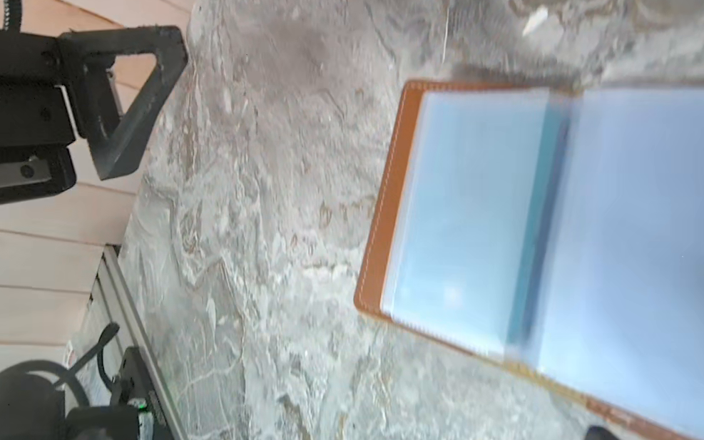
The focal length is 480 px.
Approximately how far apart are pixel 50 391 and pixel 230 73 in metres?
0.293

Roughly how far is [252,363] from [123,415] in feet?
0.528

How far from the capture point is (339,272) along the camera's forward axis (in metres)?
0.279

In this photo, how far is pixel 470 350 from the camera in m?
0.189

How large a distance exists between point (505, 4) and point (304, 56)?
16.8 cm

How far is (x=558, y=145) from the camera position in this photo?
176mm

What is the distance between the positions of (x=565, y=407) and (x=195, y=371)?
30.6 centimetres

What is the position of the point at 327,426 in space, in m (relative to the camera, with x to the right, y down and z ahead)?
(-0.014, 0.103, 0.267)

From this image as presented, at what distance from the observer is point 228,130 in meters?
0.428

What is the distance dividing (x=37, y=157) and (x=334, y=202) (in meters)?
0.155

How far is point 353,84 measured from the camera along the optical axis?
0.972 ft

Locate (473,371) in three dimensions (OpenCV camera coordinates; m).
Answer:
(0.050, 0.058, 0.204)

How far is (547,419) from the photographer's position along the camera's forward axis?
0.588 ft

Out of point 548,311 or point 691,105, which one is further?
point 548,311

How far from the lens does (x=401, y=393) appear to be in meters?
0.231

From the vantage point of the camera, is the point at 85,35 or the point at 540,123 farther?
the point at 85,35

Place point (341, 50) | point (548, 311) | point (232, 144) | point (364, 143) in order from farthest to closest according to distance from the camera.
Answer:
point (232, 144), point (341, 50), point (364, 143), point (548, 311)

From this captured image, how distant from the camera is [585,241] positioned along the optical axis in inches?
6.55

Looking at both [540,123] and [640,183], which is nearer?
[640,183]

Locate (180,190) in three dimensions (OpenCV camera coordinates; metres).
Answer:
(-0.178, -0.030, 0.490)

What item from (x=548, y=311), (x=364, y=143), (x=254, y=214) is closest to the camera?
(x=548, y=311)

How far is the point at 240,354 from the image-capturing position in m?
0.348

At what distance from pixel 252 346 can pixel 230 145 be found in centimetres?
17.0
